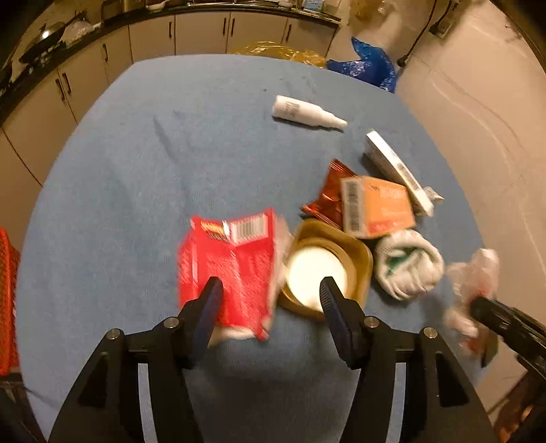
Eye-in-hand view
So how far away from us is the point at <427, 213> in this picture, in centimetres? Roughly 18.4 cm
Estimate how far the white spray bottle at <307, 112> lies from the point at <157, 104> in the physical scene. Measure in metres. Roughly 0.206 m
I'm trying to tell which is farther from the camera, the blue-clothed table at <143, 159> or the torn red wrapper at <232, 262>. The blue-clothed table
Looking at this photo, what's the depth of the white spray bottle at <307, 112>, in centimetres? Roughly 23.2 cm
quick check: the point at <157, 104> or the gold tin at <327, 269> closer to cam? The gold tin at <327, 269>
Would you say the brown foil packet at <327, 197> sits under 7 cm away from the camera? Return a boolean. False
